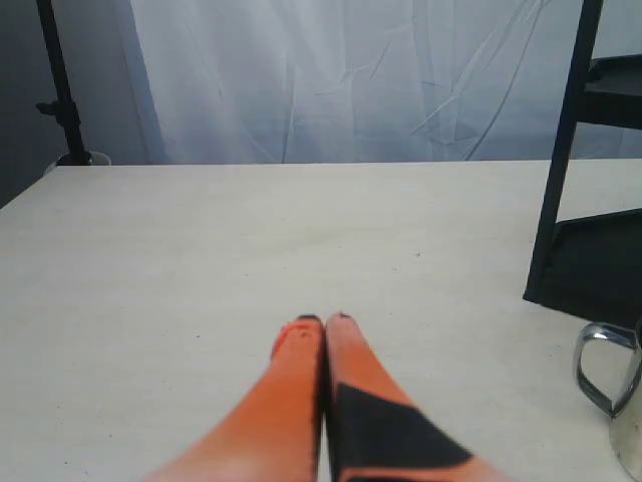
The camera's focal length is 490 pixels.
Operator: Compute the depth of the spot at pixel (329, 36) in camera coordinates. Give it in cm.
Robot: 74.4 centimetres
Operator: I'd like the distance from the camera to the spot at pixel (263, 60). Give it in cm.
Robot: 76.6 centimetres
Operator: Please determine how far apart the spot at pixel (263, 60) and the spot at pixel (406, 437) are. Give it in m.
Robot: 0.755 metres
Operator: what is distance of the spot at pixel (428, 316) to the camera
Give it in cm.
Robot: 42.1 centimetres
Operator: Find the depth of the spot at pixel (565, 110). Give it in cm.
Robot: 36.1 centimetres
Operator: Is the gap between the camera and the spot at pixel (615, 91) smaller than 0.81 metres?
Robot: yes
